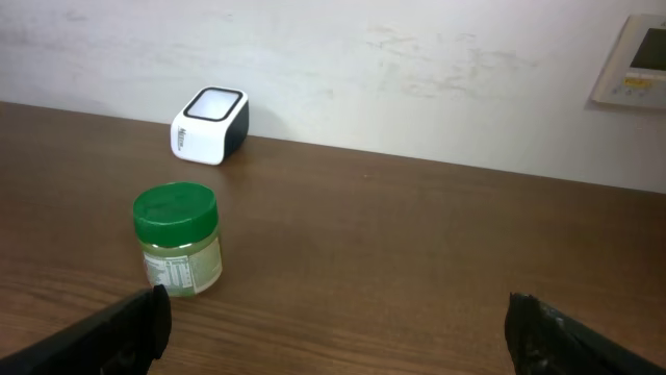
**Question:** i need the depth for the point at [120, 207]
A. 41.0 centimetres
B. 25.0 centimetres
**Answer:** A

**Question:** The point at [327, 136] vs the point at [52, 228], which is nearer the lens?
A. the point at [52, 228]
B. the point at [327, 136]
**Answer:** A

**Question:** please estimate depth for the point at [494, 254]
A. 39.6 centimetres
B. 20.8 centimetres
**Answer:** A

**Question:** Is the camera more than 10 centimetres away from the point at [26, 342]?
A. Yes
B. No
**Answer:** A

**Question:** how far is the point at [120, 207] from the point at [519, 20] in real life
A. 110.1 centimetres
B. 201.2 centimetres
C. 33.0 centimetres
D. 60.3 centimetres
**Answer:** D

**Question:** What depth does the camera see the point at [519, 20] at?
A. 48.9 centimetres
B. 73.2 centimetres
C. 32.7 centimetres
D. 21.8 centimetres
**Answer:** A

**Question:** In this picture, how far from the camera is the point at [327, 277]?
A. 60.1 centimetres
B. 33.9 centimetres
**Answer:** B

